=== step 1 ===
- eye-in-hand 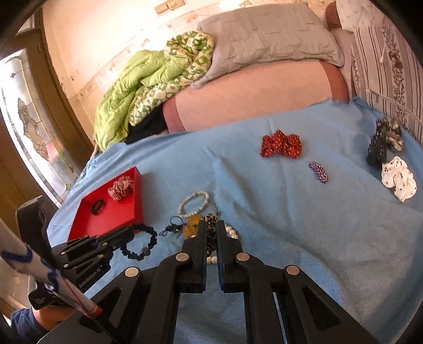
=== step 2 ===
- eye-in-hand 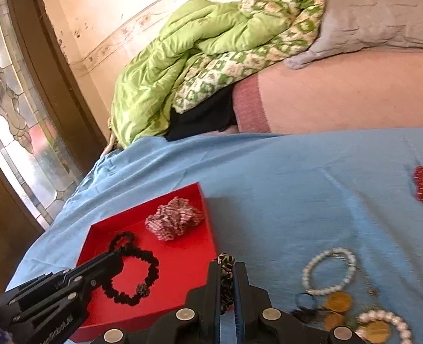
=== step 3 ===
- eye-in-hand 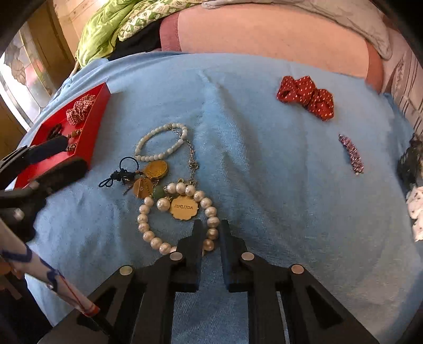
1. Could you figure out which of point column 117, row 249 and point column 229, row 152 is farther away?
That's point column 229, row 152.
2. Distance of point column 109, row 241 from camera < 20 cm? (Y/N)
Y
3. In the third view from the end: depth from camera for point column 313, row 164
Close to 25.6 cm.
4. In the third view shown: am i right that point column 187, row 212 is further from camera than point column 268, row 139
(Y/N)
N
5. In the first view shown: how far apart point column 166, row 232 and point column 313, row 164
Best guess: 29.5 cm.
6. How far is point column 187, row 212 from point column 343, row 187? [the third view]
Close to 16.1 cm.
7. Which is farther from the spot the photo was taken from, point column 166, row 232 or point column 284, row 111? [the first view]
Point column 284, row 111.
